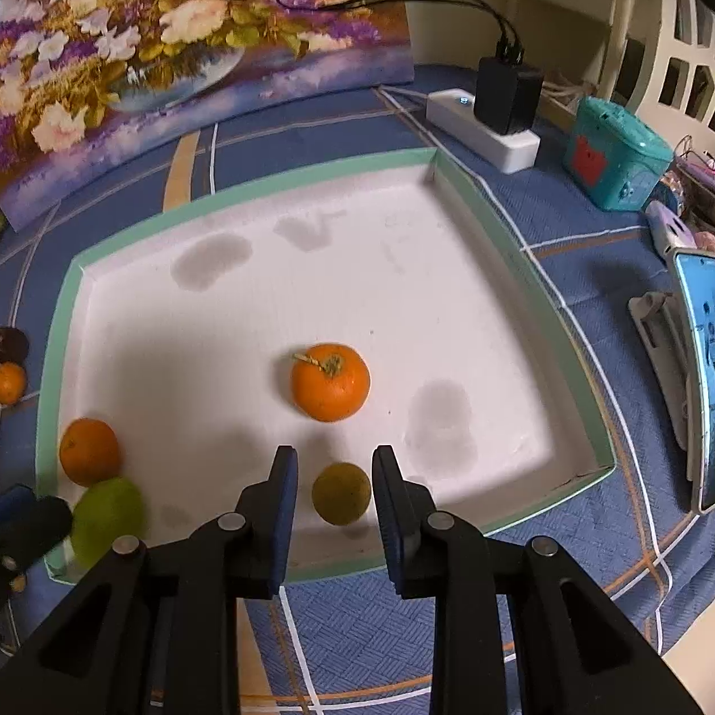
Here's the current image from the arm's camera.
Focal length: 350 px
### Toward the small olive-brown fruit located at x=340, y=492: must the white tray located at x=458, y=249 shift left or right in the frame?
left

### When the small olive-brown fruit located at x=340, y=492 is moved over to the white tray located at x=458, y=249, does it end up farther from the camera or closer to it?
farther

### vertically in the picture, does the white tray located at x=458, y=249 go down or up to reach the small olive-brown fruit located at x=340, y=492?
down

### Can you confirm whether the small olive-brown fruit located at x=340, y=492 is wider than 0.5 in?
yes

